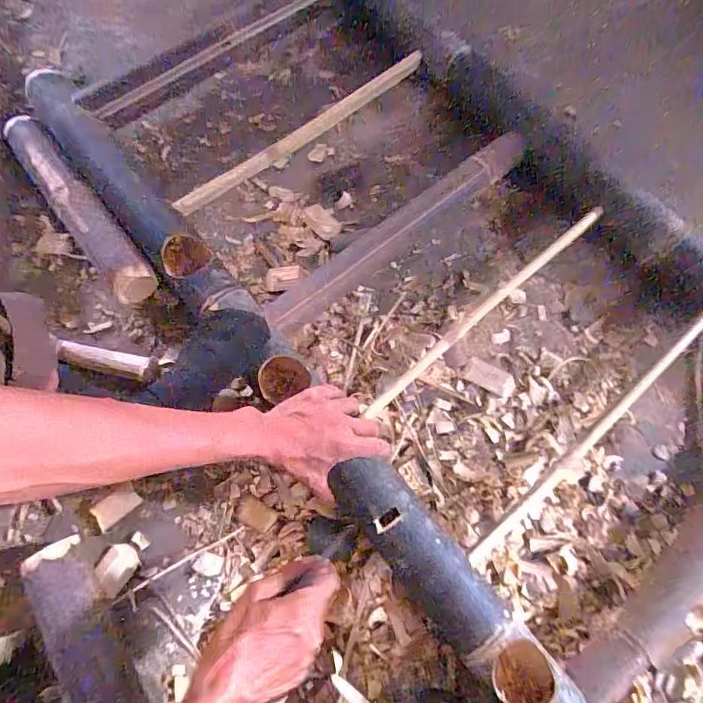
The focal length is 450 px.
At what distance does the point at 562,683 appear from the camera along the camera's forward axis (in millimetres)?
435

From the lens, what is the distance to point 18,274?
643 millimetres

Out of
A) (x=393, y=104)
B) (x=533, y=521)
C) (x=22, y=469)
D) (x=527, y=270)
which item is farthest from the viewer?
(x=393, y=104)

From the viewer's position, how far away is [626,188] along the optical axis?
2.020ft

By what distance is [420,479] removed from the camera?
21.75 inches

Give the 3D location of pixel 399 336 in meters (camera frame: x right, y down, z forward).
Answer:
(0.064, -0.020, 0.604)

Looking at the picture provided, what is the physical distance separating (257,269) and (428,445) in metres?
0.340

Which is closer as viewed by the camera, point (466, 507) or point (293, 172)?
point (466, 507)

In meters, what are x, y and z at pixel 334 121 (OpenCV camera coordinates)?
(-0.026, -0.353, 0.689)

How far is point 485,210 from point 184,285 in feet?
1.441

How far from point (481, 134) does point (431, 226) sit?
153 mm

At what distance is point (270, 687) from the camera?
0.345 meters

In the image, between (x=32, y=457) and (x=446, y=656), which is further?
(x=446, y=656)

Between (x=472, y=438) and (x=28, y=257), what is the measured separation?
675mm

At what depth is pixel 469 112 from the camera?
0.640 metres

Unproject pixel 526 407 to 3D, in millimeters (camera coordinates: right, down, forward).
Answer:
(226, 72, 581)

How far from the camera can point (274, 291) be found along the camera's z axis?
2.072 feet

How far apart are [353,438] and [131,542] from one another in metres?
0.287

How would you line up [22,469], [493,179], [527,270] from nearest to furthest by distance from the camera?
[22,469] < [527,270] < [493,179]

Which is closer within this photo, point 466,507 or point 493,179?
point 466,507

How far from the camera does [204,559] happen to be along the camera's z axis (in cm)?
51.6

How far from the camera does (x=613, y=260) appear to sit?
636 millimetres

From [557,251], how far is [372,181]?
0.286 m
